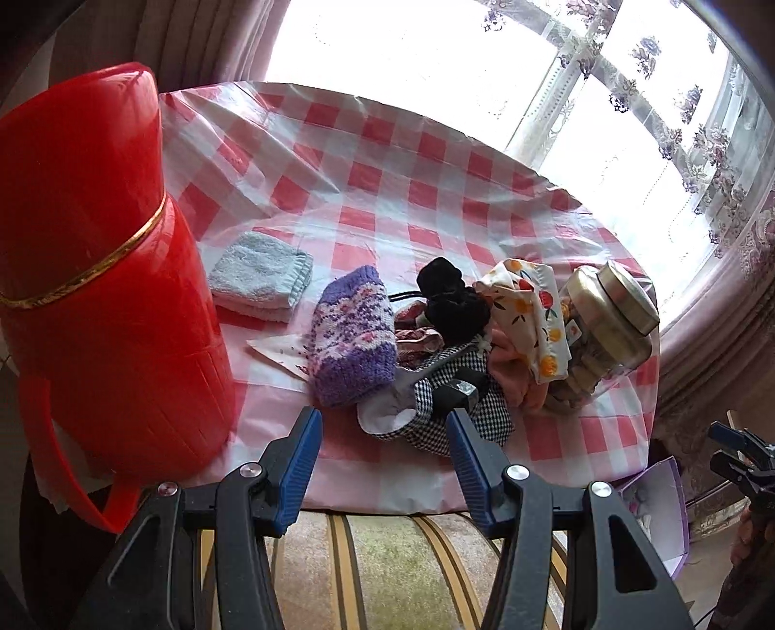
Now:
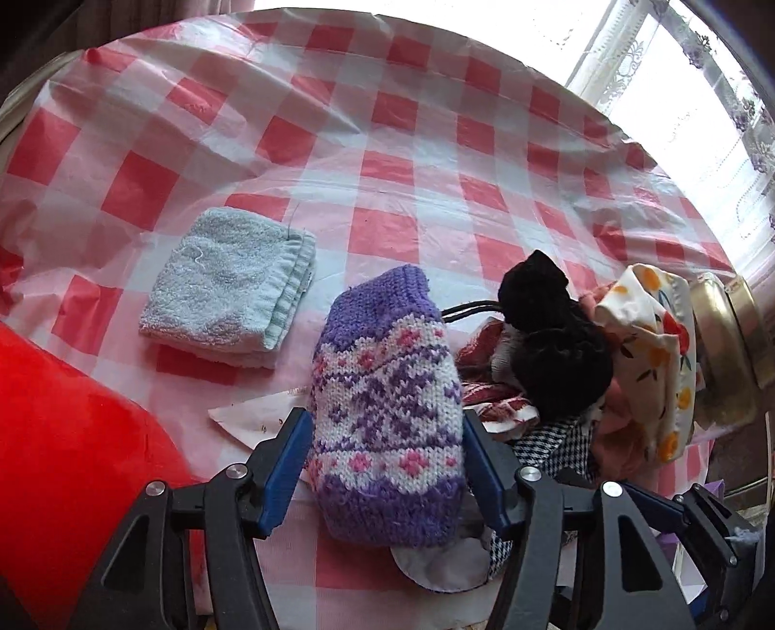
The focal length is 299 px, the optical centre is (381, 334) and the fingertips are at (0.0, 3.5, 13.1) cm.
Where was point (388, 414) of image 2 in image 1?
[356, 323]
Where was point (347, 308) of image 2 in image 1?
[334, 287]
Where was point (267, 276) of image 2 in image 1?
[287, 271]
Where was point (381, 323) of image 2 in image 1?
[352, 290]
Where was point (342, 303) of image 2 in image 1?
[330, 286]
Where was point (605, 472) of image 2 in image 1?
[507, 392]
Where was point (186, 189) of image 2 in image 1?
[224, 217]
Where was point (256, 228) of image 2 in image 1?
[278, 245]
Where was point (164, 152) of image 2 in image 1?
[212, 188]
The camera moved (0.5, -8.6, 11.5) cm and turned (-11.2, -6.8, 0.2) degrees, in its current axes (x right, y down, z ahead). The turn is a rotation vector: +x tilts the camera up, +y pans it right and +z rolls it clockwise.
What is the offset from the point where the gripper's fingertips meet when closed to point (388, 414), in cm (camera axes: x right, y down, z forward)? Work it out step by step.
Same point in image 1: (356, 323)
Lens distortion: small
Without the rotation = (356, 323) rotated by (11.2, 6.8, -0.2) degrees = (391, 263)
Disparity in y = 263 - 414 = -151 px
Pixels from centre = 263 - 334 = -71 px
Depth = (focal length × move down - pixels from centre × move ahead) / disparity = (299 × (-8.6) - (-71) × 11.5) / (-151) = (-2571.4 - (-816.5)) / (-151) = -1754.9 / (-151) = 11.6 cm
Right of the camera = (x - centre x) × depth / focal length = (388 - 381) × 11.6 / 299 = 0.3 cm
Down from the camera = (y - centre y) × depth / focal length = (414 - 334) × 11.6 / 299 = 3.1 cm
From the fingertips = (right, down, depth) - fingertips = (0.3, 3.1, 11.6) - (0.0, 3.5, 13.1) = (0.3, -0.4, -1.5) cm
Is that point where the fingertips would close? yes
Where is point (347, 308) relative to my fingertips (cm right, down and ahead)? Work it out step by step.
Same point in image 1: (334, 287)
Lens distortion: small
Without the rotation = (334, 287) rotated by (11.2, 6.8, -0.2) degrees = (368, 225)
Disparity in y = 225 - 308 = -83 px
Pixels from centre = 225 - 334 = -109 px
Depth = (focal length × move down - pixels from centre × move ahead) / disparity = (299 × (-8.6) - (-109) × 11.5) / (-83) = (-2571.4 - (-1253.5)) / (-83) = -1317.9 / (-83) = 15.9 cm
Right of the camera = (x - centre x) × depth / focal length = (347 - 381) × 15.9 / 299 = -1.8 cm
Down from the camera = (y - centre y) × depth / focal length = (308 - 334) × 15.9 / 299 = -1.4 cm
From the fingertips = (right, down, depth) - fingertips = (-1.8, -1.4, 15.9) - (0.0, 3.5, 13.1) = (-1.8, -4.9, 2.8) cm
Is that point where the fingertips would close? no
